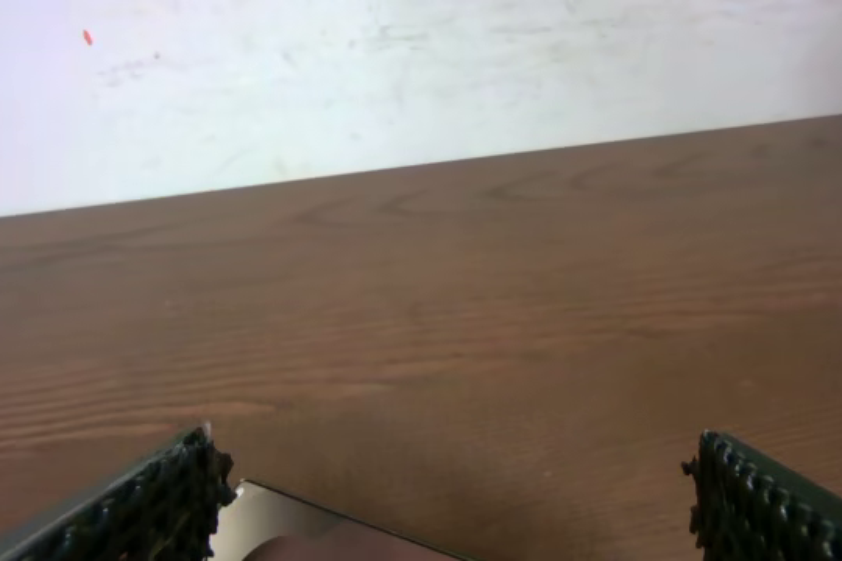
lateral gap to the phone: Left by 9.2 cm
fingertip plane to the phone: 9.3 cm
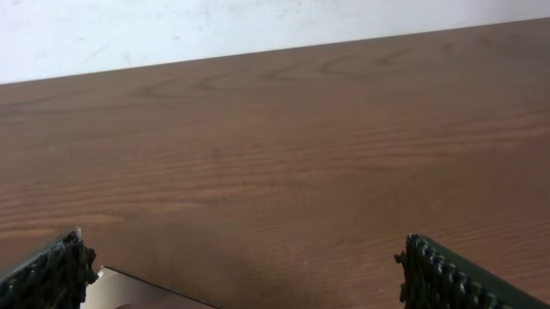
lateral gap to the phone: Left by 9.2 cm
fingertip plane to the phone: 9.2 cm
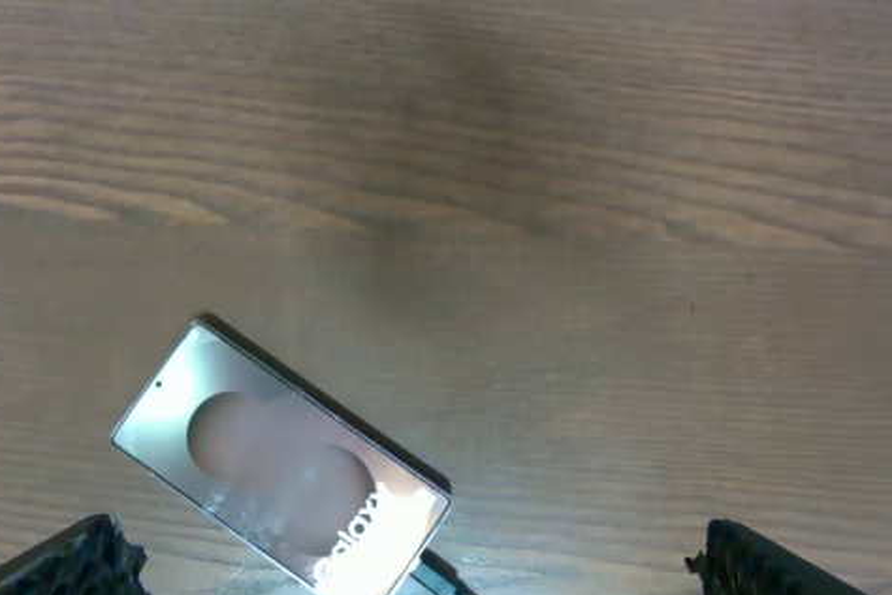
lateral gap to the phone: Left by 7.3 cm
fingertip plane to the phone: 17.8 cm
